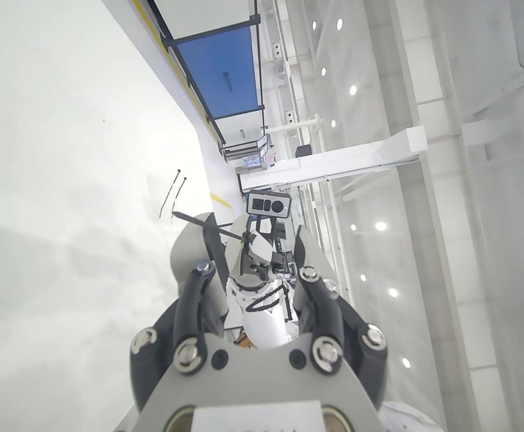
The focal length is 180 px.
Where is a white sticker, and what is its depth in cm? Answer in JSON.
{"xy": [290, 416], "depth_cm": 5.3}
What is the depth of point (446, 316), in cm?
254.5
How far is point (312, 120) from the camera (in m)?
4.57
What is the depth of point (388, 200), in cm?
328.9
